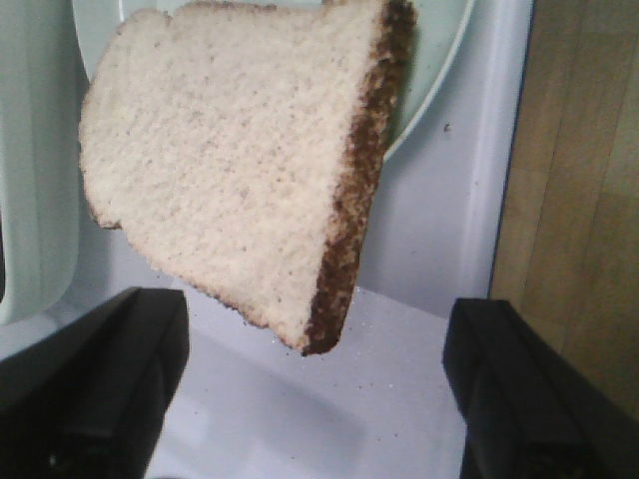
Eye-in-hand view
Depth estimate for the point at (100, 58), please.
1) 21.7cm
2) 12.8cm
1) 21.7cm

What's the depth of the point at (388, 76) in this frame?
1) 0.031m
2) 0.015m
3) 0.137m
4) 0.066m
3) 0.137m

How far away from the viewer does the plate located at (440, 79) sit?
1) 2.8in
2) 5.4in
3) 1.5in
2) 5.4in

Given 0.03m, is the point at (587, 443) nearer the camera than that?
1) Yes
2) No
2) No

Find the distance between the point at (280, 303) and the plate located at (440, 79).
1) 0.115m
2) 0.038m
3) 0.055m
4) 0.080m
4) 0.080m

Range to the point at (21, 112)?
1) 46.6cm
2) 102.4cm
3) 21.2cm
3) 21.2cm

